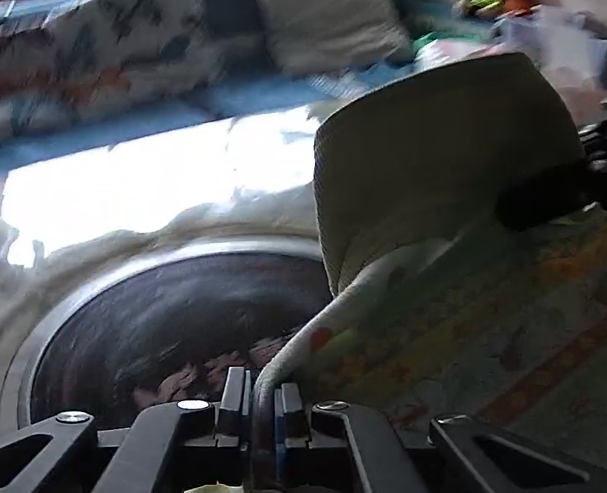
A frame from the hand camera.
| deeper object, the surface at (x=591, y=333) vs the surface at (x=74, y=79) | the surface at (x=74, y=79) |
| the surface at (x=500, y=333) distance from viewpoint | 185 millimetres |
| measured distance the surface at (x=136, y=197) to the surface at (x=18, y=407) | 233 millimetres |
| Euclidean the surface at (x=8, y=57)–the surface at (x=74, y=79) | 241 millimetres |
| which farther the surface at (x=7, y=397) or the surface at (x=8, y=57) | the surface at (x=8, y=57) |
